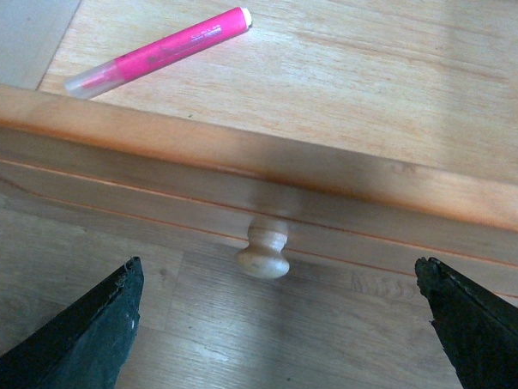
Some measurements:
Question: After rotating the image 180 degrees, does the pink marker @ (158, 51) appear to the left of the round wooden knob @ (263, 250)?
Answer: no

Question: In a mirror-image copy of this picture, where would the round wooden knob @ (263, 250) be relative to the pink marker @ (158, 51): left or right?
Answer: left

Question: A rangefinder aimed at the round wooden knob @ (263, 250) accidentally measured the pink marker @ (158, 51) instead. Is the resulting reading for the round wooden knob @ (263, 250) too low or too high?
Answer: too high

